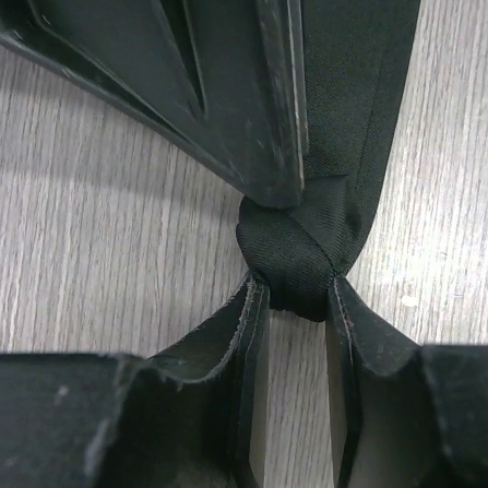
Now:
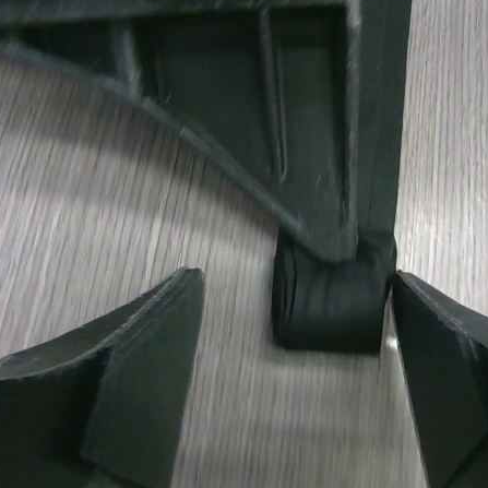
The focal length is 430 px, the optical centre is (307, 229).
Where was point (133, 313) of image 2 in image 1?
on the gripper
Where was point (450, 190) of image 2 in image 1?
[483, 136]
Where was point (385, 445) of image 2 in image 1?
hidden
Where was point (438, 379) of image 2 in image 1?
on the gripper
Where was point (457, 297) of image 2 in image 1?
[482, 254]
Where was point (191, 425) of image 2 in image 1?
hidden
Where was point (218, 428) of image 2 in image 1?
hidden
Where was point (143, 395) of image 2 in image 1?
on the gripper
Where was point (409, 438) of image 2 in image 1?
hidden
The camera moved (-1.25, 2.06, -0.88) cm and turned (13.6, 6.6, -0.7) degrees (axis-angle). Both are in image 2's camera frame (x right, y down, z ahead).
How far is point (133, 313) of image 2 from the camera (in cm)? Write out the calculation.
In image 1: it moves with the camera, so can't triangulate
Depth ≈ 10.2 cm
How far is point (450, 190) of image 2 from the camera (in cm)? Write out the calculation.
In image 1: (483, 136)
Lens distortion: small
Corrected for the turn = (483, 136) rotated by (-13.6, -6.6, 0.7) degrees = (425, 243)
Disparity in y = 243 - 190 = 53 px
Pixels from centre = 243 - 229 = 14 px
Depth = (focal length × move down - pixels from centre × move ahead) / disparity = (430 × 2.06 - 14 × (-0.88)) / 53 = (885.8 - (-12.32)) / 53 = 898.12 / 53 = 16.9 cm
